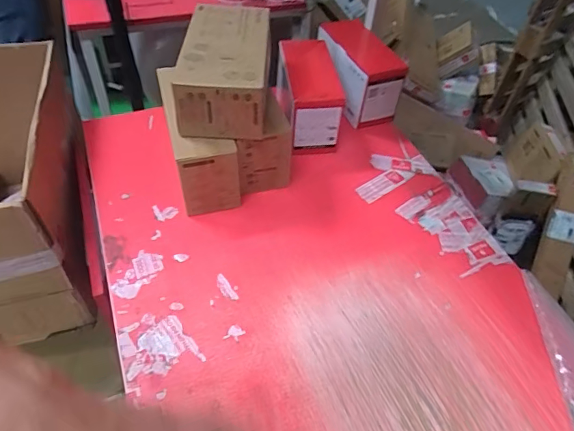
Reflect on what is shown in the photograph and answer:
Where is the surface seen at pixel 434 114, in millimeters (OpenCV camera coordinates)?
(720, -493, 2171)

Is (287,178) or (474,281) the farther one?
(287,178)

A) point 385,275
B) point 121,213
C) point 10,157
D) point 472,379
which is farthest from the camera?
point 10,157

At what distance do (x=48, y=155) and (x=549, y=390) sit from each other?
118.4 centimetres

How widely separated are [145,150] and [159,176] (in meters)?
0.133

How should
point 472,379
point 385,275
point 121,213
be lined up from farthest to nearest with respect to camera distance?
1. point 121,213
2. point 385,275
3. point 472,379

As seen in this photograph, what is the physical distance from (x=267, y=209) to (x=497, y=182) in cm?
146.5

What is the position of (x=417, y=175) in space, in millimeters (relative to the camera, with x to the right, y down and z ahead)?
(290, -89, 991)

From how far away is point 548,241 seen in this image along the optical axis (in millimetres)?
1723

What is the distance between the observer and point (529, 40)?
2206mm

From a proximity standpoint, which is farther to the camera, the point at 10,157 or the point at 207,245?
the point at 10,157

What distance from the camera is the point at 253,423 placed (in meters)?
0.625

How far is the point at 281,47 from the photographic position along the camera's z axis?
1.062 meters

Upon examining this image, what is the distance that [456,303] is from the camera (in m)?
0.770

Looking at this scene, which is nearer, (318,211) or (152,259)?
(152,259)

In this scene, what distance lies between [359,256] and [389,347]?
175mm

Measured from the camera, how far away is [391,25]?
7.356 feet

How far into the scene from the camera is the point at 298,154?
3.262 feet

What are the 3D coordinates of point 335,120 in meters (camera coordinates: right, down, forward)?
(0.103, -0.203, 0.947)

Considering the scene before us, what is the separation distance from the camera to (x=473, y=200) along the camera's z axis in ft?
6.693

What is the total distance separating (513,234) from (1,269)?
1.791 m

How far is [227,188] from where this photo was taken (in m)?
0.850

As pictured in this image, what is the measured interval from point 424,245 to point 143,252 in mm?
532
